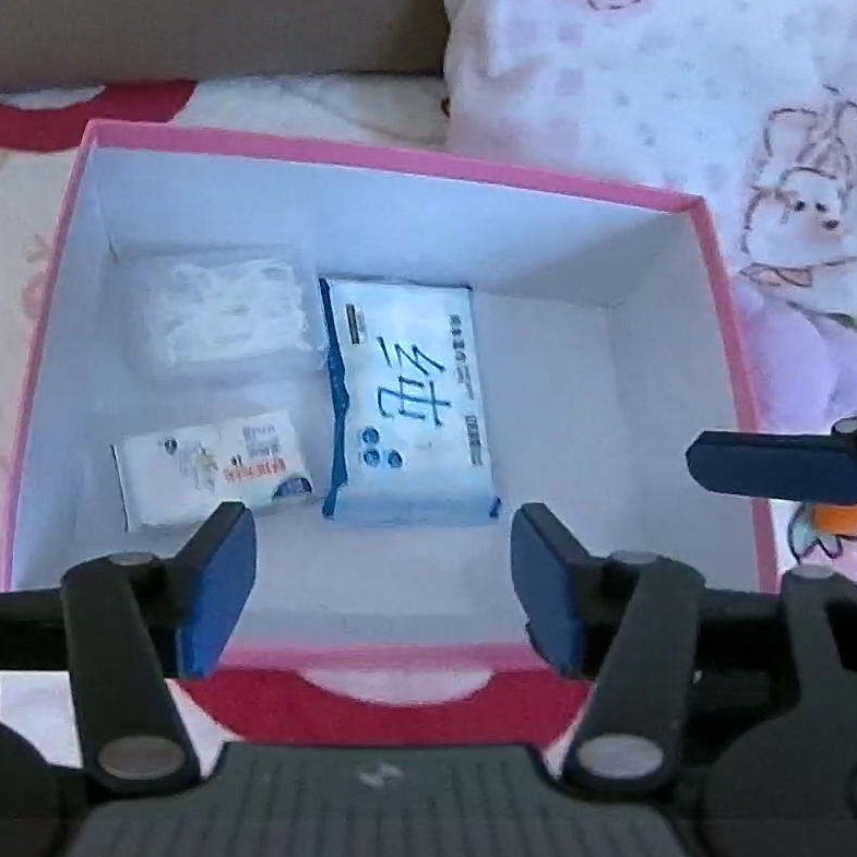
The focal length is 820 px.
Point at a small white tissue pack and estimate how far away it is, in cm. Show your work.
Location: (214, 472)
Edge pixels: (121, 488), (302, 456)
Span in the image = sqrt((302 - 121)**2 + (488 - 456)**2) = 184 px
Real span ~ 8.2 cm
Distance from the camera = focal length * real span / span in the image = 820 * 8.2 / 184 = 36.5 cm
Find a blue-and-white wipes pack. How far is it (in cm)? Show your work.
Location: (407, 406)
Edge pixels: (408, 284), (412, 524)
Span in the image = sqrt((412 - 408)**2 + (524 - 284)**2) = 240 px
Real span ~ 12.1 cm
Distance from the camera = focal length * real span / span in the image = 820 * 12.1 / 240 = 41.3 cm
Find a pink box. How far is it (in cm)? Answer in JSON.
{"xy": [723, 336], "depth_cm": 34.3}
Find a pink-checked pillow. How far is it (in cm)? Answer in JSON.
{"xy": [804, 19], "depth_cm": 36.4}
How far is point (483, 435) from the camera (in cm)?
38.6
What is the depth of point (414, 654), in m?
0.35
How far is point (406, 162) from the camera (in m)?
0.35
